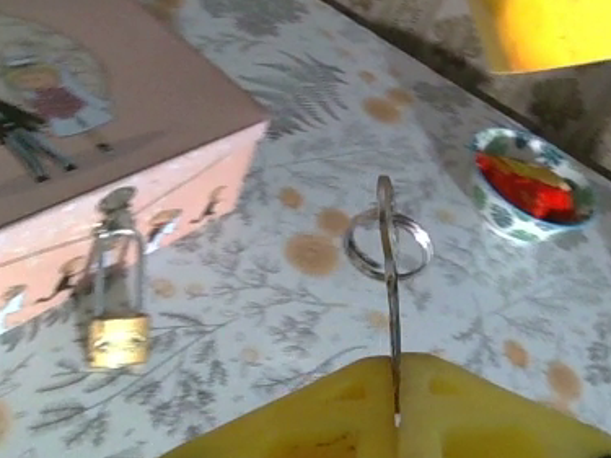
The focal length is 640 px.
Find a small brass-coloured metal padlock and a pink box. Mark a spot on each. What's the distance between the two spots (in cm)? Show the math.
Small brass-coloured metal padlock: at (118, 334), depth ≈ 33.0 cm
Pink box: at (13, 106), depth ≈ 33.3 cm
Offset in the image plane ≈ 13.2 cm
Depth offset = 33.3 - 33.0 = 0.3 cm
Straight-line distance = sqrt(offset in the image plane^2 + depth offset^2) = sqrt(13.2^2 + 0.3^2) = 13.2 cm
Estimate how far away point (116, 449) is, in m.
0.308
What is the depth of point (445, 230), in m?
0.529
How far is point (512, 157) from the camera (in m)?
0.590
